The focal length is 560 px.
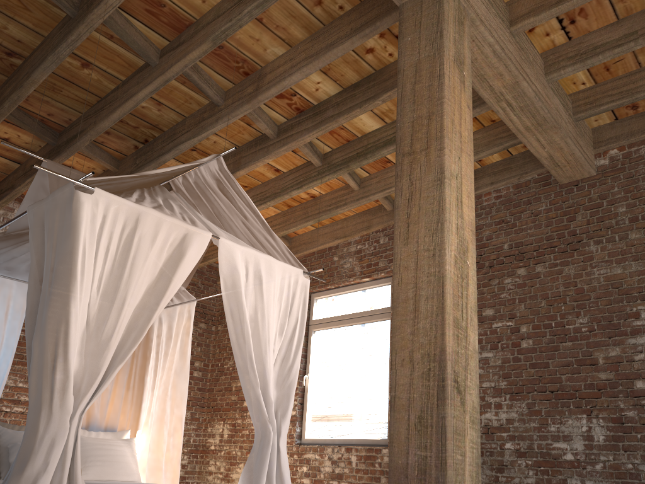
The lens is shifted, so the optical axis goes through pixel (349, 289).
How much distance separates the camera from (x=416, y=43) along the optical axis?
2873mm

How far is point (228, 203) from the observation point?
4.05 meters

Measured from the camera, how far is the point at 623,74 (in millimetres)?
4214

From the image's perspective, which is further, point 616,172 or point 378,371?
point 378,371

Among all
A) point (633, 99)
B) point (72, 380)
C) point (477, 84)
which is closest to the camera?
point (72, 380)

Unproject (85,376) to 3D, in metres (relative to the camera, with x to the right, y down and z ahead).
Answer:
(-1.36, 0.45, 2.86)

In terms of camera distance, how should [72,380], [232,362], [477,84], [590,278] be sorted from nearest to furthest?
[72,380], [477,84], [590,278], [232,362]

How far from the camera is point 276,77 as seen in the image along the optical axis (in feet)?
13.3

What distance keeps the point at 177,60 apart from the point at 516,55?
2.26m

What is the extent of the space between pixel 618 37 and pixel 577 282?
74.9 inches

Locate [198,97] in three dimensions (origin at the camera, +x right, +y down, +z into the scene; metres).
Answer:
(-1.25, -1.57, 4.54)

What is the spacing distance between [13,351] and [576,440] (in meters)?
4.65

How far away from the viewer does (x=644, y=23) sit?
3587mm

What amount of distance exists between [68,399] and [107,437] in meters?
2.59

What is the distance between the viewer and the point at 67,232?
2.90 m

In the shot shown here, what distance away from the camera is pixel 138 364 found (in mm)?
5479

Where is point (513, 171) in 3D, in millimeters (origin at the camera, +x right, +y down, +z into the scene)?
(1548, -1134, 5296)

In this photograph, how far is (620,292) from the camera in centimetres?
444

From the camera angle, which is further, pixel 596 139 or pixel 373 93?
pixel 596 139

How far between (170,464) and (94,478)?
605 millimetres

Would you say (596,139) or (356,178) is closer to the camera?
(596,139)

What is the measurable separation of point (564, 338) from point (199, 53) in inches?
140

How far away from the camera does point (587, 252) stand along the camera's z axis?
4.69m
